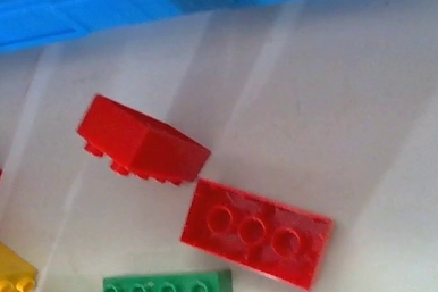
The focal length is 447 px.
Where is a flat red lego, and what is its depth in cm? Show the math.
Position in the image: (255, 232)
Opposite edges: (189, 211), (322, 256)
Apparent span = sqrt((322 - 189)^2 + (256 - 211)^2) = 140 px
True span: about 6.4 cm
Distance from the camera = focal length * true span / apparent span = 447 * 6.4 / 140 = 20.4 cm
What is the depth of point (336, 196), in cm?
20.6
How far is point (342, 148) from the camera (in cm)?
20.7
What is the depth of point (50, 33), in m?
0.243
